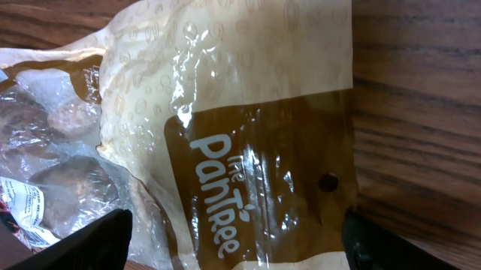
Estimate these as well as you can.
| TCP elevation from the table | 2 cm |
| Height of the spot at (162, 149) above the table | 3 cm |
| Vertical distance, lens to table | 9 cm |
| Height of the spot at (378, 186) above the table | 0 cm |
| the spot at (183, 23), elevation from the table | 2 cm |
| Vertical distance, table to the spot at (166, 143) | 3 cm |
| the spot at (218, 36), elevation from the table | 2 cm |
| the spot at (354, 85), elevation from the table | 0 cm |
